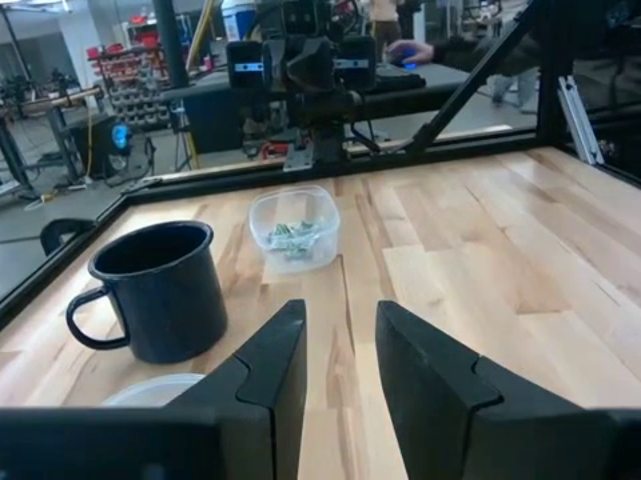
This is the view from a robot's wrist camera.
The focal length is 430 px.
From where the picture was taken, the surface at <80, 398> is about 11.1 inches away.
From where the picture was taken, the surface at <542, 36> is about 25.2 inches away.
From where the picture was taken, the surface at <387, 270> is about 14.0 inches away.
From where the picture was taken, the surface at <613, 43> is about 33.1 inches away.
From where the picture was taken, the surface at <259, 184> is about 22.0 inches away.
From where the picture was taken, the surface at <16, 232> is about 95.1 inches away.
